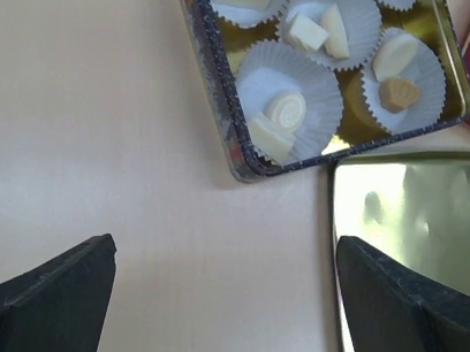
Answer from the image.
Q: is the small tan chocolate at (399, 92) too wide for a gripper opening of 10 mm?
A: yes
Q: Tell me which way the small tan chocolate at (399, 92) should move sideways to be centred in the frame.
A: left
